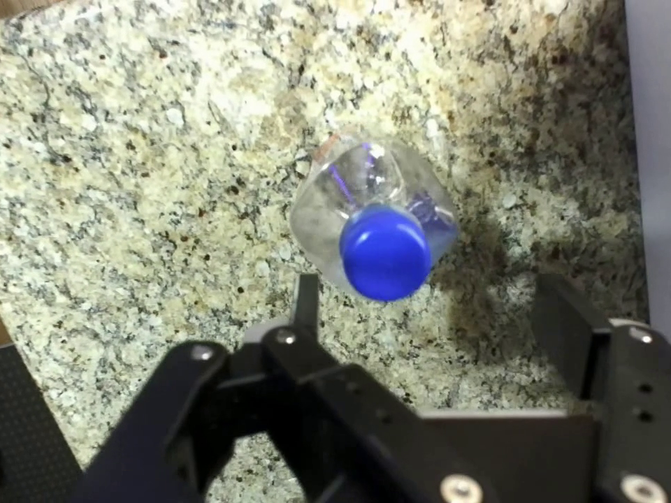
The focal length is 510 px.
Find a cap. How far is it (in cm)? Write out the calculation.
Pixel: (385, 254)
Edge pixels: (343, 263), (427, 242)
Size in the image = sqrt((427 - 343)^2 + (263 - 242)^2) = 87 px
Physical size: about 2.9 cm
Distance from the camera = focal length * physical size / size in the image = 510 * 2.9 / 87 = 17.0 cm
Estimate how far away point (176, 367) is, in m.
0.108
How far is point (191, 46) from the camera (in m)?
0.316
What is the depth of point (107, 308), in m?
0.368
